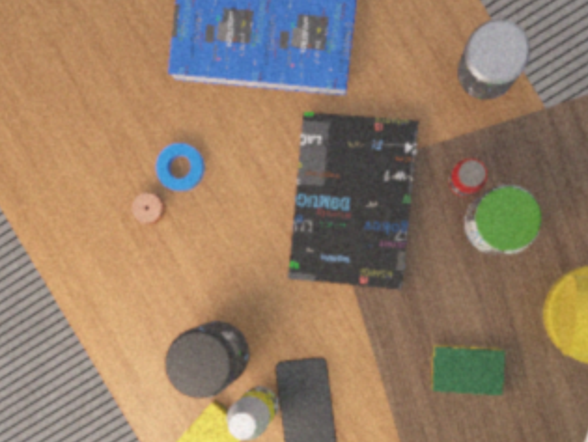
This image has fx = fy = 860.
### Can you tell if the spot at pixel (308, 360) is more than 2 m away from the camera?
no

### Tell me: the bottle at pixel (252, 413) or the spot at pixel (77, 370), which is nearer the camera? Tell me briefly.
Going with the bottle at pixel (252, 413).

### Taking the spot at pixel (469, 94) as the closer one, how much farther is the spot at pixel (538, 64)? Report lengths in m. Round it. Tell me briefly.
About 0.83 m further away.

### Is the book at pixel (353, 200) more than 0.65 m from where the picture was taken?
yes

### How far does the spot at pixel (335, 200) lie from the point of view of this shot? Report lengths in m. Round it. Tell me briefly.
The camera is 1.10 m from the spot at pixel (335, 200).

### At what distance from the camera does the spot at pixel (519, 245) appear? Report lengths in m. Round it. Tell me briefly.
Its depth is about 0.99 m.

